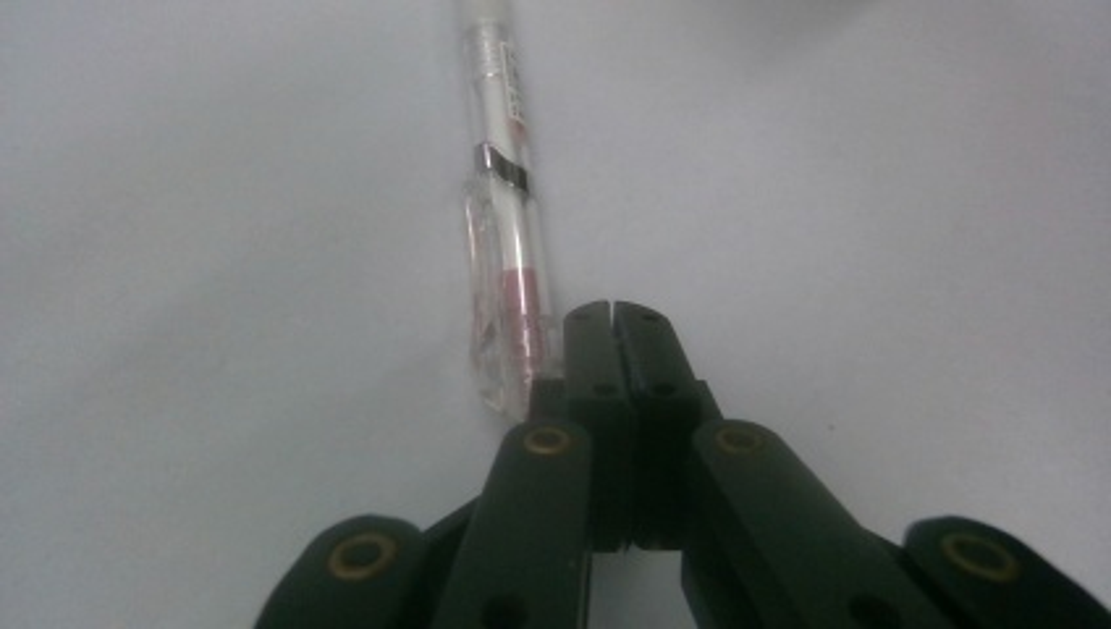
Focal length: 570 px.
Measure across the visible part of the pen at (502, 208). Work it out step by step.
Real size ~ 1.4 cm
Edges: (467, 210), (535, 208)
Size in pixels = sqrt((535 - 467)**2 + (210 - 208)**2) = 68 px
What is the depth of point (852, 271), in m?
0.13
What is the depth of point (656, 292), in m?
0.12
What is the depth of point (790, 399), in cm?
11.7
